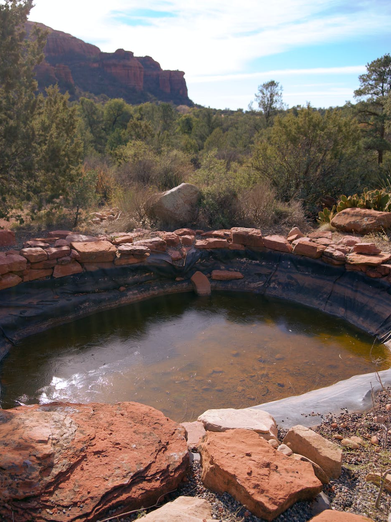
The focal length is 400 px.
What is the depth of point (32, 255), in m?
5.85
